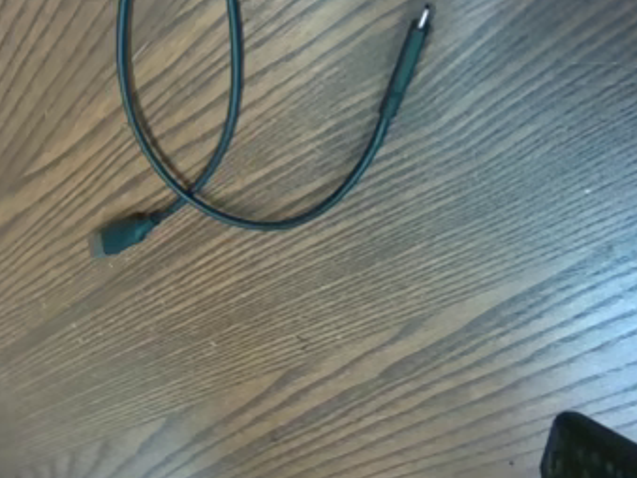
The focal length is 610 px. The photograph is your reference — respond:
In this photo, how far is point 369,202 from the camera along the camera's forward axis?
0.834ft

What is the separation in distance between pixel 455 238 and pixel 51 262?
228 millimetres

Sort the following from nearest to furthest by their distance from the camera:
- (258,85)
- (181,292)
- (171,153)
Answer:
(258,85), (171,153), (181,292)

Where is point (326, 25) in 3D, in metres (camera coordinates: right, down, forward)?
(0.002, -0.079, 0.224)

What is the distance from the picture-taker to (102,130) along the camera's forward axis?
11.06 inches

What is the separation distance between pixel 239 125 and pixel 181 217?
61 millimetres

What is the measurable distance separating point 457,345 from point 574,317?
4.9 centimetres

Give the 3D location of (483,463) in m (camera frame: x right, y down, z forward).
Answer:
(0.078, 0.107, 0.305)

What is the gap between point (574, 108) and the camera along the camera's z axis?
21.2 centimetres

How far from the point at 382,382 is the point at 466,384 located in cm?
3.9

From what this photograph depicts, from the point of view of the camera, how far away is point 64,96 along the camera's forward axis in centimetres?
27.8

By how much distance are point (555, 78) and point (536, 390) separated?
13.5 cm

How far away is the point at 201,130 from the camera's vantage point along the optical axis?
26.3 cm

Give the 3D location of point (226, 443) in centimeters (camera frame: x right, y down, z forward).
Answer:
(-5.6, 12.2, 36.5)

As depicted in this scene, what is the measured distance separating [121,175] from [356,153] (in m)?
0.121

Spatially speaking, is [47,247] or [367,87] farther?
[47,247]

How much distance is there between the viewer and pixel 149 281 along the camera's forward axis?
32.1 cm

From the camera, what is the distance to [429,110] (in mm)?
227

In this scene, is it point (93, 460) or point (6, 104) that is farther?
point (93, 460)

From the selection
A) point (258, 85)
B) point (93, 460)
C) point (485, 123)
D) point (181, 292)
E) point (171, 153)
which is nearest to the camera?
point (485, 123)

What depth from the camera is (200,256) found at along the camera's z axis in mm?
299

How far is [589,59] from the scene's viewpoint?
0.667ft

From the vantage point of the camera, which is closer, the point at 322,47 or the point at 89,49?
the point at 322,47
